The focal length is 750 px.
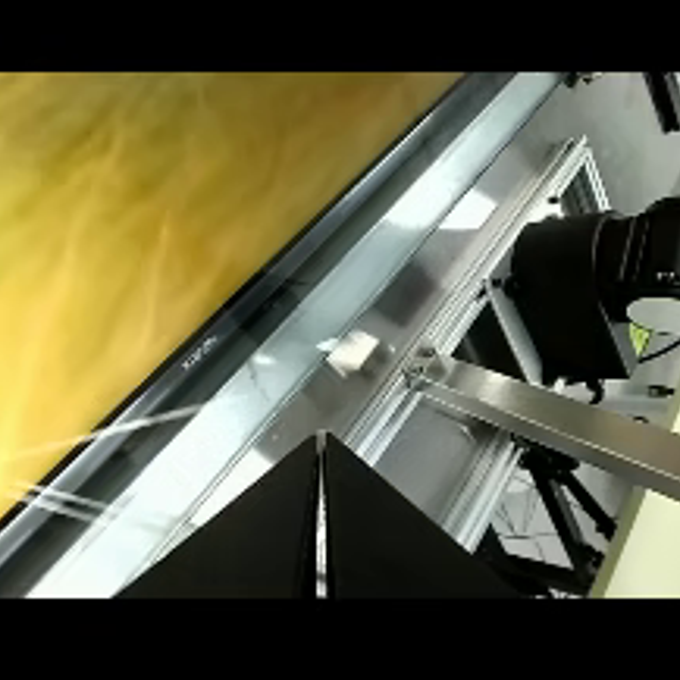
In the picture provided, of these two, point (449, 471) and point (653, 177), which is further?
point (653, 177)

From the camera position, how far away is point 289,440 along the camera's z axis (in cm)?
46.6

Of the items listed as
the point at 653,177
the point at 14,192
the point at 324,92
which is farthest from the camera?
the point at 653,177

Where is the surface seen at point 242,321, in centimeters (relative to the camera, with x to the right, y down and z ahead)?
(-5.9, -1.1, 45.6)

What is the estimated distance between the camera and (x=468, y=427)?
61.0 centimetres

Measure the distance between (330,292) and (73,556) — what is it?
0.23 m

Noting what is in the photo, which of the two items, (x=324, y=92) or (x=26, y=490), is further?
(x=324, y=92)

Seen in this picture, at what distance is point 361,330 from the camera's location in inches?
20.34

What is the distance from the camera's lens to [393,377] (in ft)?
1.73

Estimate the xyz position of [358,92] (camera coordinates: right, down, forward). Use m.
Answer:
(0.013, -0.175, 0.534)

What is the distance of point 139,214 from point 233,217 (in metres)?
0.07

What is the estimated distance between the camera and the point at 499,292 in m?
0.61

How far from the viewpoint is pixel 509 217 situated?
65.1cm

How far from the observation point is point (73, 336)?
1.236 ft

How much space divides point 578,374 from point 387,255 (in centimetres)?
22.3

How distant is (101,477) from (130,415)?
3.6cm

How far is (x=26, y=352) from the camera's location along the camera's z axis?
359 millimetres

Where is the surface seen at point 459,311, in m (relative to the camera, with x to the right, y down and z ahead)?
(0.091, -0.022, 0.578)

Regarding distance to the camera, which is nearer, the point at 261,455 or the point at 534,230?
the point at 261,455

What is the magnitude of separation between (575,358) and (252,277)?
309mm

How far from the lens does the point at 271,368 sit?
0.45 m

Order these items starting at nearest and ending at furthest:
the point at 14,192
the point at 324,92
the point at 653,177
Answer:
the point at 14,192, the point at 324,92, the point at 653,177

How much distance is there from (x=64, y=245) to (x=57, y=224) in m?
0.01
